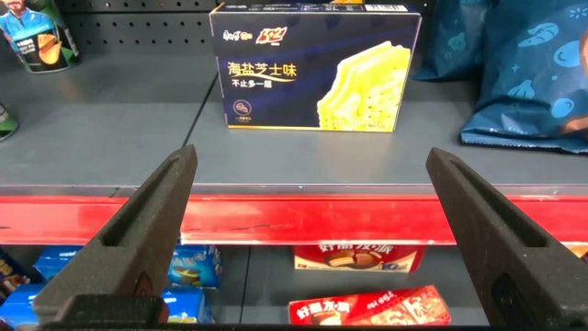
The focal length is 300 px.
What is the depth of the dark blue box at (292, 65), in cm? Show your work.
Physical span ≈ 18.2 cm
Endpoints: (217, 63), (409, 69)
Span in the image = sqrt((409 - 217)^2 + (69 - 63)^2) = 192 px
Depth = focal length * physical span / span in the image = 300 * 18.2 / 192 = 28.4 cm
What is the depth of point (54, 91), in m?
0.37
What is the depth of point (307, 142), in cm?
29.8
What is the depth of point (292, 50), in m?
0.27
